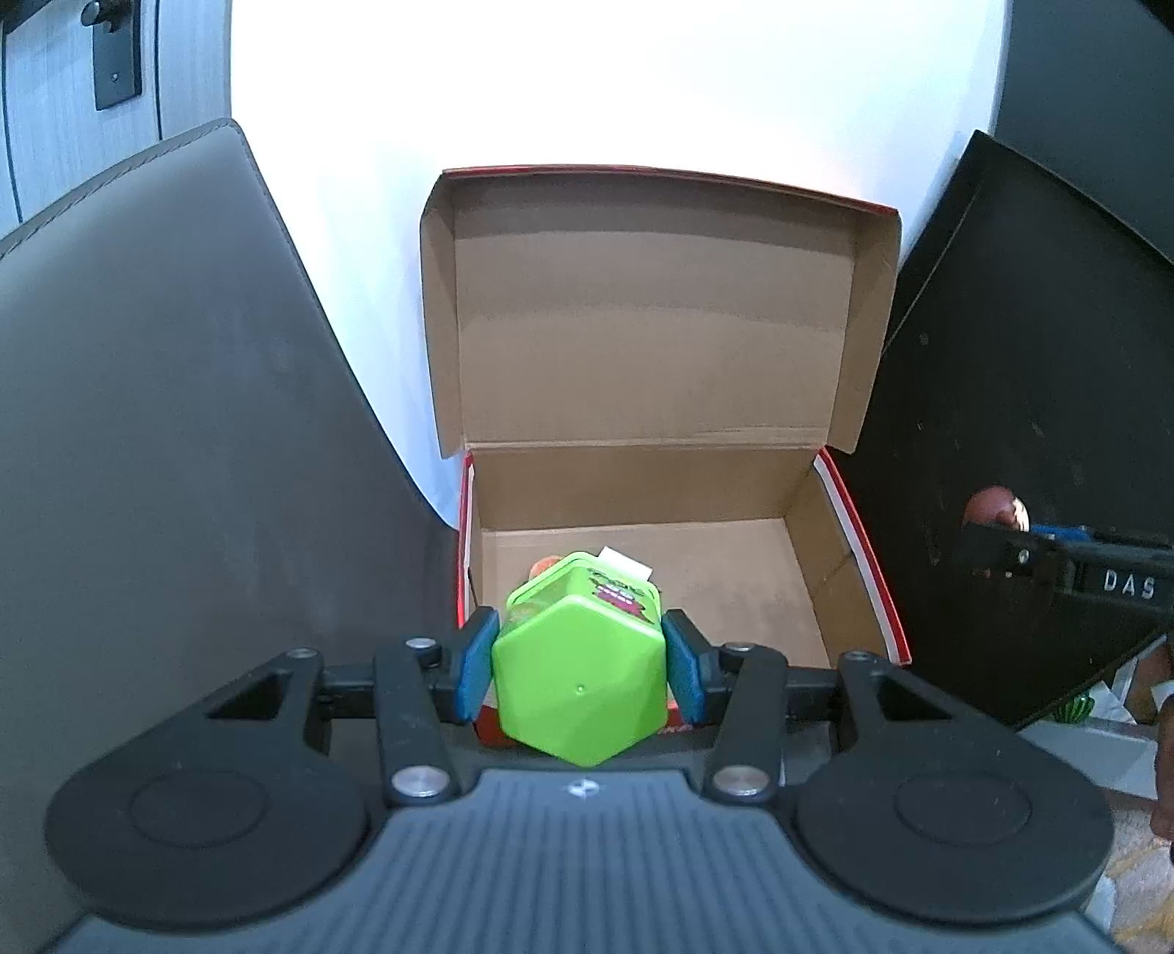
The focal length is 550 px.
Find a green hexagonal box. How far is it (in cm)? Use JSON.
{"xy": [580, 643], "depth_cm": 12.2}
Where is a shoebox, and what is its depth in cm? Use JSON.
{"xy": [650, 349], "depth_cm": 37.4}
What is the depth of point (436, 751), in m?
0.07
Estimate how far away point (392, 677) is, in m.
0.09
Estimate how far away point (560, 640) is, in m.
0.12
